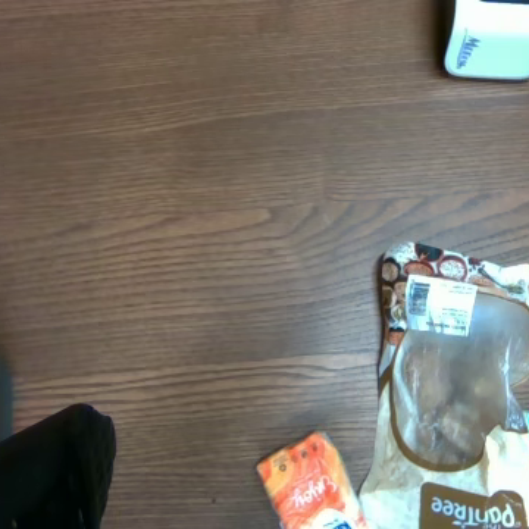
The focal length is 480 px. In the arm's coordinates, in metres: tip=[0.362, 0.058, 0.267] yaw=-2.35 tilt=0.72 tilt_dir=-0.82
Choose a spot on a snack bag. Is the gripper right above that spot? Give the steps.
Snack bag: pixel (306, 479)
Spot straight below the gripper: (322, 405)
Gap right in the image ≈ -0.011 m
Gap up in the image ≈ -0.049 m
Image right, in the arm's axes = (cos(yaw), sin(yaw)) = (cos(-2.35), sin(-2.35)) = (-0.703, -0.711)
Image up, in the arm's axes = (-sin(yaw), cos(yaw)) = (0.711, -0.703)
Move = gap right × image right + gap up × image up = -0.011 × (-0.703, -0.711) + (-0.049) × (0.711, -0.703) = (-0.027, 0.042) m
New position = tip + move = (0.362, 0.058) + (-0.027, 0.042) = (0.335, 0.100) m
Length of the move = √((-0.027)² + 0.042²) = 0.050 m
Lined up (within 0.02 m)? 0.050 ≥ 0.02, so no
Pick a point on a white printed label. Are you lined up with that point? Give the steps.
White printed label: pixel (440, 299)
Spot straight below the gripper: (322, 405)
Gap right in the image ≈ 0.078 m
Gap up in the image ≈ 0.070 m
Image right, in the arm's axes = (cos(yaw), sin(yaw)) = (cos(-2.35), sin(-2.35)) = (-0.703, -0.711)
Image up, in the arm's axes = (-sin(yaw), cos(yaw)) = (0.711, -0.703)
Move = gap right × image right + gap up × image up = 0.078 × (-0.703, -0.711) + 0.070 × (0.711, -0.703) = (-0.005, -0.105) m
New position = tip + move = (0.362, 0.058) + (-0.005, -0.105) = (0.357, -0.047) m
Length of the move = √((-0.005)² + (-0.105)²) = 0.105 m
Lined up (within 0.02 m)? 0.105 ≥ 0.02, so no
